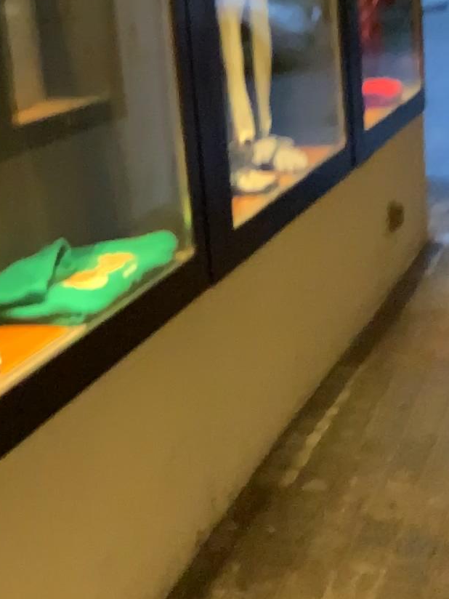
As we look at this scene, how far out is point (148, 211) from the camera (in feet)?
8.57

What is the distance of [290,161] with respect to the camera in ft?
11.7

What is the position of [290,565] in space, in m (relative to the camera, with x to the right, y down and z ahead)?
(0.15, 0.59, 2.60)

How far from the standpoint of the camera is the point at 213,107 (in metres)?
2.60

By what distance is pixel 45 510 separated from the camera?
6.43 feet

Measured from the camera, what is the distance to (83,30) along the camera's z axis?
2.46 meters

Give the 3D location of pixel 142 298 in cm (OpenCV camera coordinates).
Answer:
(-17, 0, 236)

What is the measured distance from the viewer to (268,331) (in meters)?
3.12

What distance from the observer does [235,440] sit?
114 inches

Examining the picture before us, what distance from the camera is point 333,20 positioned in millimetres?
3689

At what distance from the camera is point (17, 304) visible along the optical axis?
2.18 metres
